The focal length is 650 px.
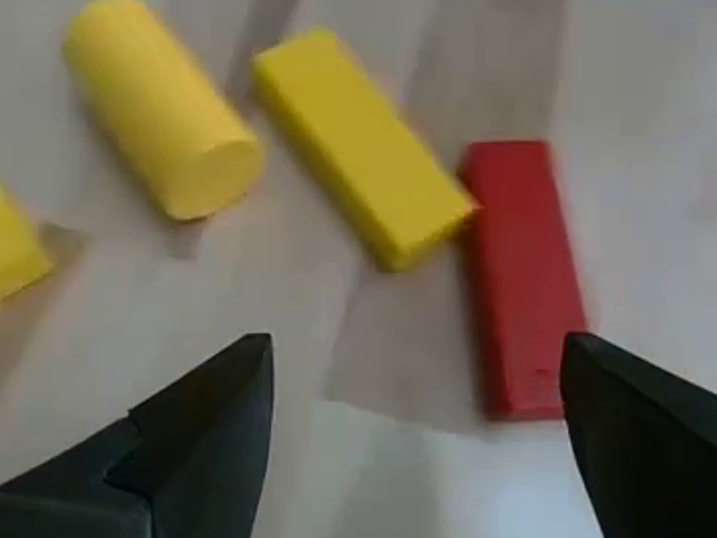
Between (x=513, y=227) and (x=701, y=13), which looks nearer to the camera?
(x=513, y=227)

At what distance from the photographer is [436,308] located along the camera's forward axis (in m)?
0.177

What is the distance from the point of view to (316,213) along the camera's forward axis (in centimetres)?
18.6

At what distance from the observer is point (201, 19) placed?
21.4 cm

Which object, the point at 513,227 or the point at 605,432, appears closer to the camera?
the point at 605,432

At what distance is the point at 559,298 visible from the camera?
165 millimetres

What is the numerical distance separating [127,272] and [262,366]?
95 millimetres

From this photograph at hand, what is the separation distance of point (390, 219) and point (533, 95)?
2.98 inches

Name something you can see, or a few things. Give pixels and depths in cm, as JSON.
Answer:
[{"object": "yellow bar", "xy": [360, 143], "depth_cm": 18.0}, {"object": "red block", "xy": [523, 280], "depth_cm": 16.7}, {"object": "yellow cylinder", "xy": [163, 105], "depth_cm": 16.5}]

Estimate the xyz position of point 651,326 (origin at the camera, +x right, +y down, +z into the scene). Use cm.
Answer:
(8.0, 1.6, 17.9)

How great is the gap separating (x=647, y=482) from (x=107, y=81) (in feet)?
0.514

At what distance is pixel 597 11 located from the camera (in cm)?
22.6

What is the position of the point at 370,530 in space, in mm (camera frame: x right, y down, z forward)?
(3, 61, 153)

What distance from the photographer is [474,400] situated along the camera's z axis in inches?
6.59

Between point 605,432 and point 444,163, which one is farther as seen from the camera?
point 444,163

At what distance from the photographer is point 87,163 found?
0.618ft

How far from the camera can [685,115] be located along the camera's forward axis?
0.210m
